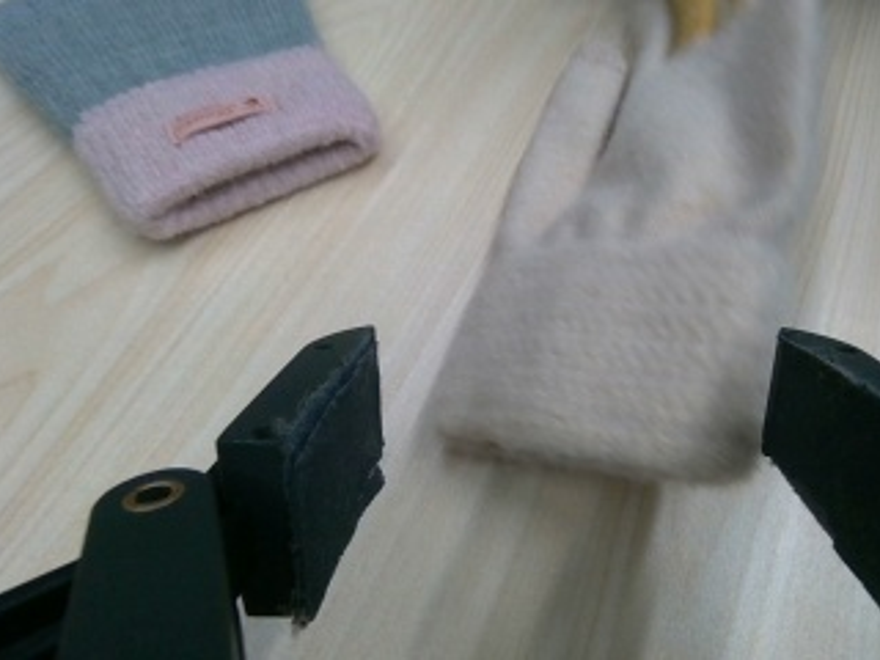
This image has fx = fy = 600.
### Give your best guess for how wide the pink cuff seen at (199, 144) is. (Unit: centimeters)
About 7.7 cm

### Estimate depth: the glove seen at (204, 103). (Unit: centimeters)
About 18.2 cm

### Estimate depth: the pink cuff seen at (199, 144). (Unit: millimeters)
About 170 mm

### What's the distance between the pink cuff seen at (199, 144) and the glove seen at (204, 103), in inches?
About 0.8 in

